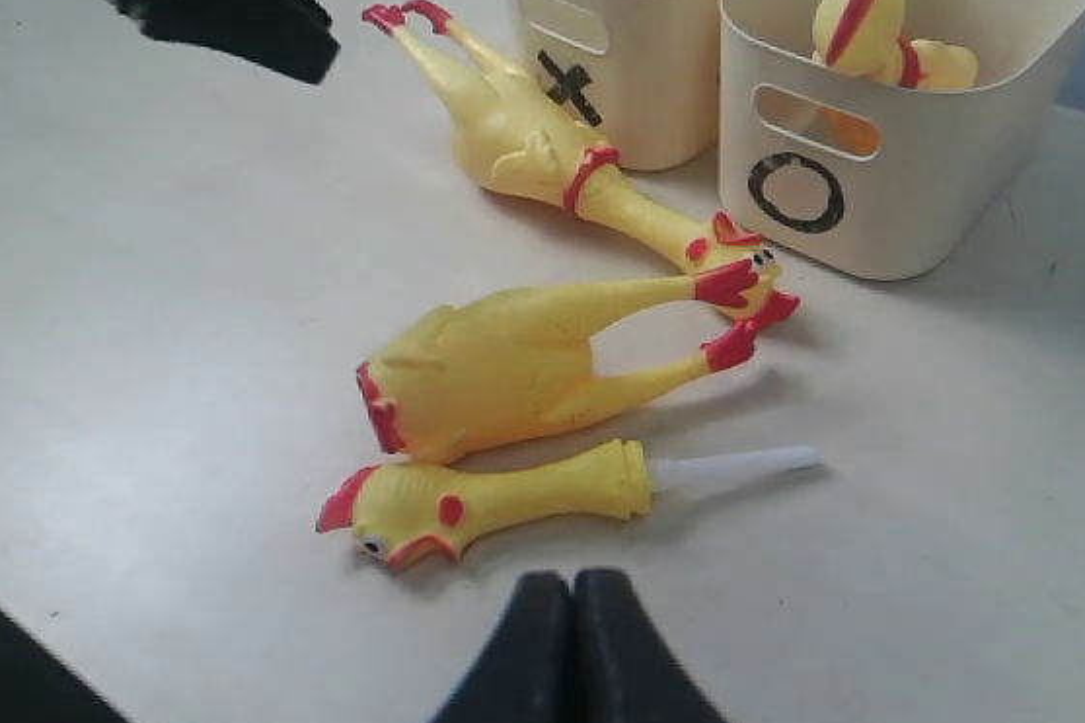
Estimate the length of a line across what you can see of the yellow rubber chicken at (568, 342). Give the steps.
Actual span ≈ 8.0 cm
Edges: (553, 285), (589, 423)
Span in pixels = sqrt((589 - 553)^2 + (423 - 285)^2) = 143 px
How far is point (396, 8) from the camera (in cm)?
67.3
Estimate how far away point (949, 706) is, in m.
0.43
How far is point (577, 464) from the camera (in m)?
0.49
